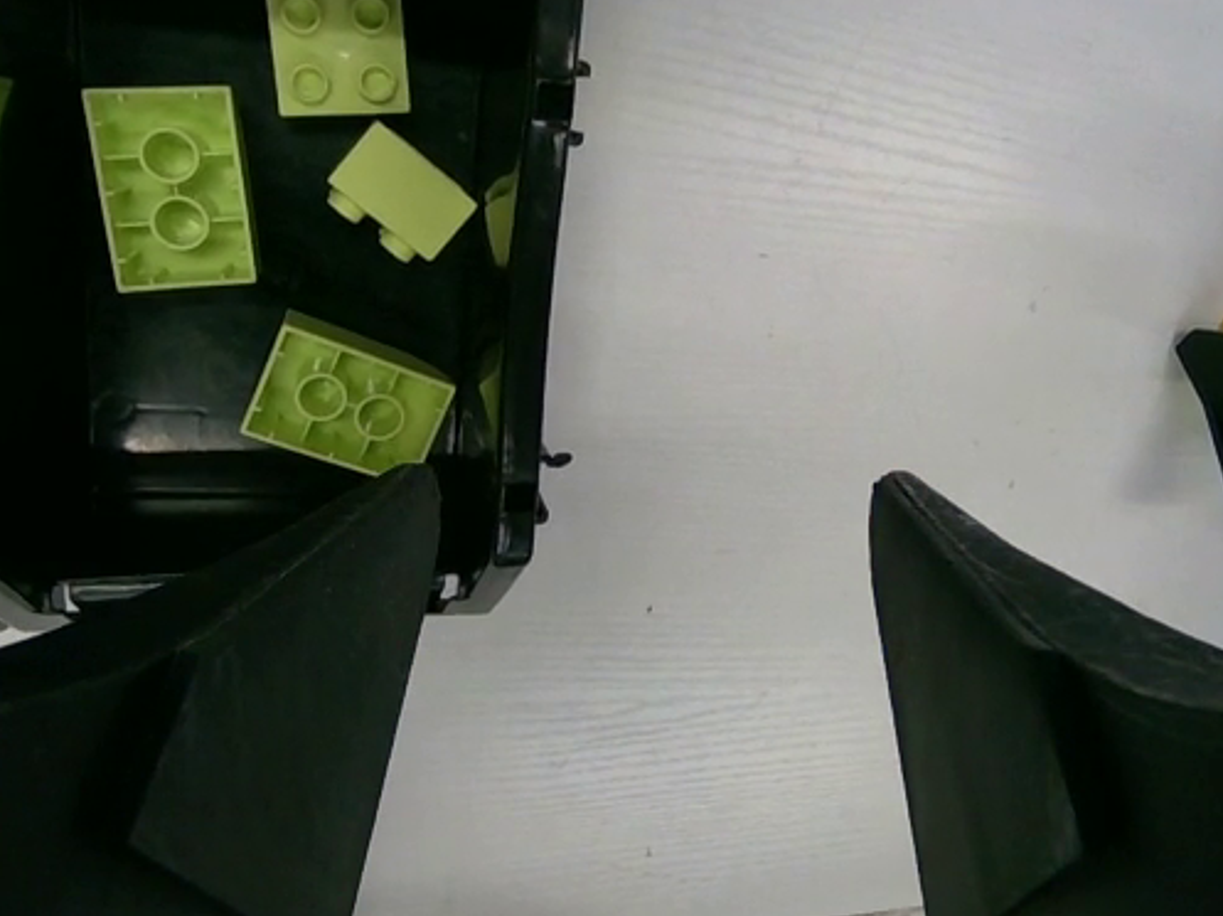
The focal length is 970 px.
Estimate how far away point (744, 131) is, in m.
0.291
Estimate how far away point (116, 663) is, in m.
0.073
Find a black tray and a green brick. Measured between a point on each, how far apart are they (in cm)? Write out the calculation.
Black tray: pixel (77, 407), depth ≈ 24.4 cm
Green brick: pixel (163, 144), depth ≈ 22.6 cm
Gap across the image ≈ 7.0 cm
Depth gap = 24.4 - 22.6 = 1.8 cm
Straight-line distance = √(gap across the image² + depth gap²) = √(7.0² + 1.8²) = 7.2 cm
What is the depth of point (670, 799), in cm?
35.1
